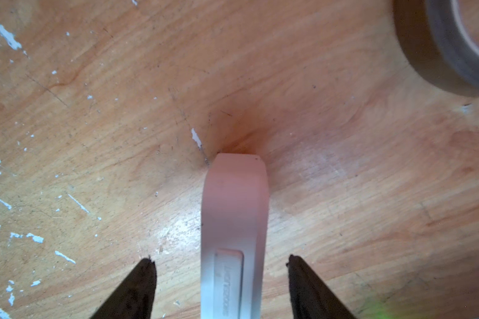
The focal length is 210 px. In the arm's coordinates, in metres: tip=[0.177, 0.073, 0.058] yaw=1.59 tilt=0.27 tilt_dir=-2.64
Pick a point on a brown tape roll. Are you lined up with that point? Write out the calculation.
Brown tape roll: pixel (440, 49)
Where the gripper would land: (222, 269)
Offset right in the picture ≈ 0.094 m
Offset up in the picture ≈ 0.092 m
Picture right, in the arm's axes = (cos(yaw), sin(yaw)) = (cos(1.59), sin(1.59)) = (-0.019, 1.000)
Picture up, in the arm's axes = (-sin(yaw), cos(yaw)) = (-1.000, -0.019)
Move = offset right * picture right + offset up * picture up = 0.094 * (-0.019, 1.000) + 0.092 * (-1.000, -0.019) = (-0.094, 0.092) m
Goal = tip + move = (0.177, 0.073) + (-0.094, 0.092) = (0.083, 0.165) m
Length of the move = sqrt((-0.094)^2 + 0.092^2) = 0.132 m
Lined up (within 0.02 m)? 0.132 >= 0.02, so no
